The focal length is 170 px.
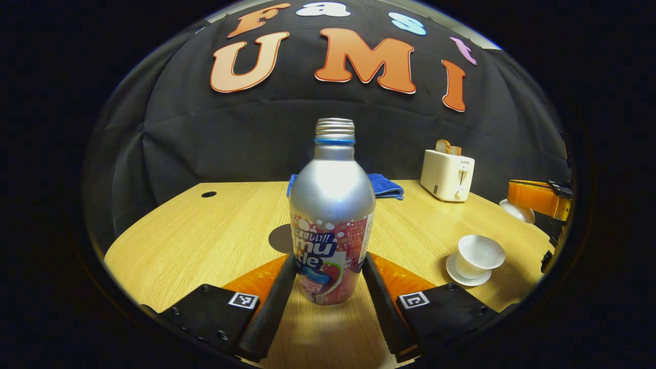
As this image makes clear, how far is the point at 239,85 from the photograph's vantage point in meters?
0.376

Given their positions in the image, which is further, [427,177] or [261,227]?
[427,177]

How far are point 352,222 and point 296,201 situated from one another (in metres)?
0.037

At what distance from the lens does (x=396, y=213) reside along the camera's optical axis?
348 mm

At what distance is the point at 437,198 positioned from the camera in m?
0.448

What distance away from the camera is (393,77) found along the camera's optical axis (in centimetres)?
39.7

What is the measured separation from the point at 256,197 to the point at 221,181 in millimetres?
239

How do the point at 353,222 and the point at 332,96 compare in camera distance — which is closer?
the point at 353,222

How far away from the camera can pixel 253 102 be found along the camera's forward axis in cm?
41.3

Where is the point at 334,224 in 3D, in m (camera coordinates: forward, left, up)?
(0.091, -0.005, -0.024)

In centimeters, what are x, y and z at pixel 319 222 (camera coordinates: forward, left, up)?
(9.2, 0.4, -2.3)

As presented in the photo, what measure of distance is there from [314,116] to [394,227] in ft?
1.364

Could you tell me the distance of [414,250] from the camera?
0.730 ft

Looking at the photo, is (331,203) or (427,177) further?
(427,177)

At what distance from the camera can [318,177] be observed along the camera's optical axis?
9.5cm

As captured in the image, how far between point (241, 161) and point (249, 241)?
0.372 metres

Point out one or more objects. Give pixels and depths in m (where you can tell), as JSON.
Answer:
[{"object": "water bottle", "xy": [332, 215]}, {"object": "white teacup", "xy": [478, 254]}, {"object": "wooden table", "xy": [205, 236], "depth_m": 0.238}, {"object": "dark round coaster", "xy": [281, 239], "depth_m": 0.262}]

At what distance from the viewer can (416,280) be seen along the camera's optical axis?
3.29 inches
